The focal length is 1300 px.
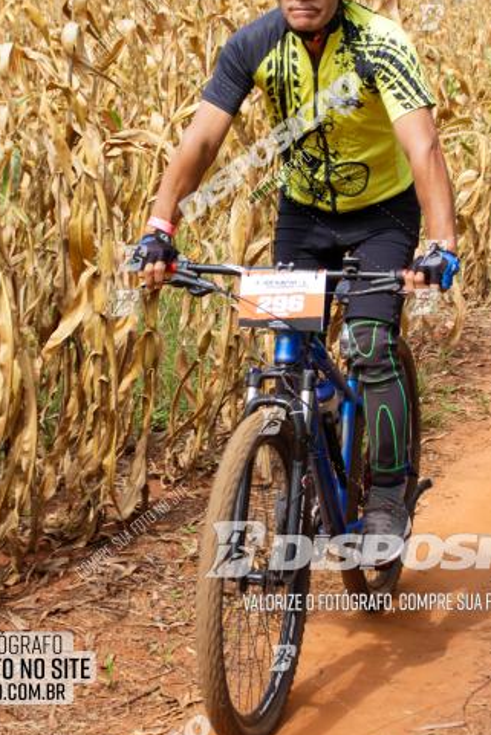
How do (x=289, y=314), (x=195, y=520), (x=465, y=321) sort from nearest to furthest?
(x=289, y=314), (x=195, y=520), (x=465, y=321)

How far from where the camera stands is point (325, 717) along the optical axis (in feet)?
13.8

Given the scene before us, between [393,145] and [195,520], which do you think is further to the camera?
[195,520]

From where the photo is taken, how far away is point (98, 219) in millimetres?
5144

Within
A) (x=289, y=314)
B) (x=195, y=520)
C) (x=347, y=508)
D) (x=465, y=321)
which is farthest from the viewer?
(x=465, y=321)

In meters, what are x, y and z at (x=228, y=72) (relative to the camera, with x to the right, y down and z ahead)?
(-0.06, -0.97, 4.26)

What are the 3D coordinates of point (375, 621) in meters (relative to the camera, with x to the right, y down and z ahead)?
(0.49, 0.96, 4.94)

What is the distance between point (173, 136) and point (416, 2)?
7493mm

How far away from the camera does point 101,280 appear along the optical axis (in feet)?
16.6

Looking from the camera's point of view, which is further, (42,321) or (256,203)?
(256,203)

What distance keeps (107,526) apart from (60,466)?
1.47 feet

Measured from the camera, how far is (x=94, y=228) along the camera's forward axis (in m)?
5.23

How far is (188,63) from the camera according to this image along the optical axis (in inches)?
284

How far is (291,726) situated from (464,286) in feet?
19.2

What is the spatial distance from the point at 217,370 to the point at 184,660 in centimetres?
173

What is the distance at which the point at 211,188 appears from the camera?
20.2 feet

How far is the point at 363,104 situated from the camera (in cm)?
420

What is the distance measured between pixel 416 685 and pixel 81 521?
1645 millimetres

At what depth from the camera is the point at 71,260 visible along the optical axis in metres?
4.96

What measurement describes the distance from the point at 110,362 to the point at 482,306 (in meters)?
5.19

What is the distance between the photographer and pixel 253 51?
166 inches

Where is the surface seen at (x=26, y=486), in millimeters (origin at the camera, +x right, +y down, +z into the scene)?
(-802, 437, 4737)

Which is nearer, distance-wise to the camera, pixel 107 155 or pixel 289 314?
pixel 289 314
